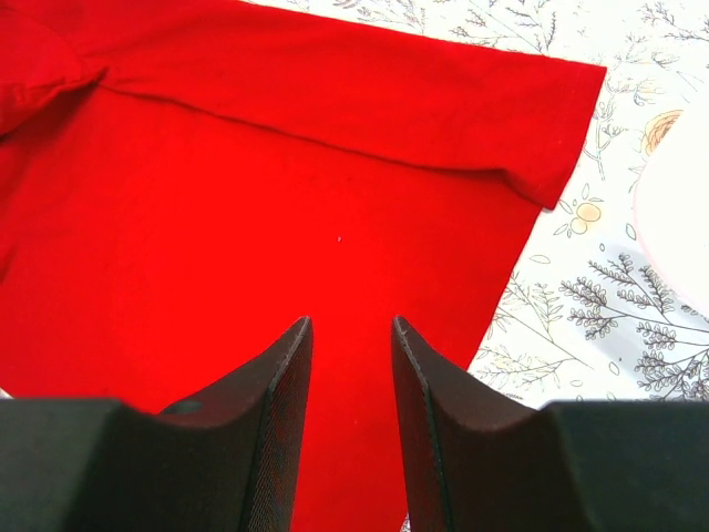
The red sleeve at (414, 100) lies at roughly 0.29 metres from the camera.
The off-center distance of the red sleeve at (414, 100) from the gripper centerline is 0.04 metres right.
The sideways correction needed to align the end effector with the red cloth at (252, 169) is 0.07 metres left.
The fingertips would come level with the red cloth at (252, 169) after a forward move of 0.17 metres.
